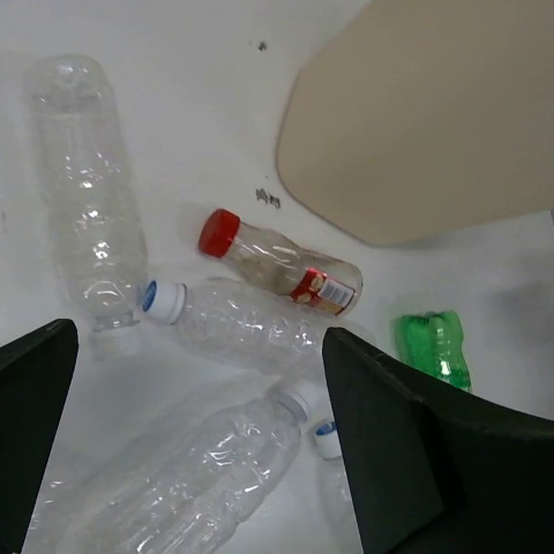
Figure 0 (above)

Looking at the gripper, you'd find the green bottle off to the right in this shot.
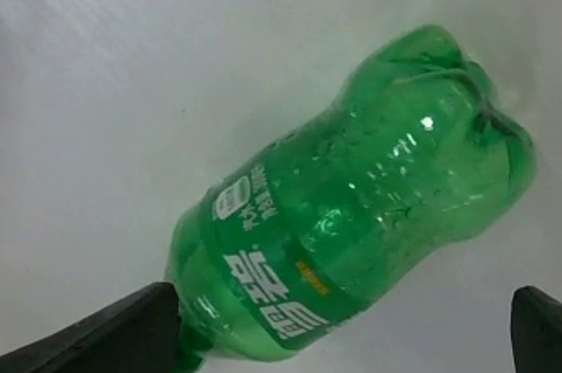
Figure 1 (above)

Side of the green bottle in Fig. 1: right.
